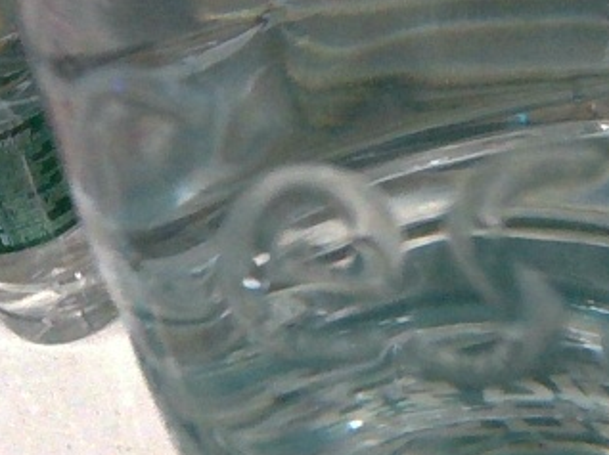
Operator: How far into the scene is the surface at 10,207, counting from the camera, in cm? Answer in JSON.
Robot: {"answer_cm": 33.4}
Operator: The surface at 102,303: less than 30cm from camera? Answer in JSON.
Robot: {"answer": false}
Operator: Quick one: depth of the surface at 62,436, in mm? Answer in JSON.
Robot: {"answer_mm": 341}
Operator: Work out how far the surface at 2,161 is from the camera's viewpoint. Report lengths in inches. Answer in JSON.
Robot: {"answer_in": 12.7}
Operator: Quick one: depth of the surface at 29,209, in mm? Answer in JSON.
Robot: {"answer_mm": 337}
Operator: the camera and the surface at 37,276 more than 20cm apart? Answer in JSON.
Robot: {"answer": true}
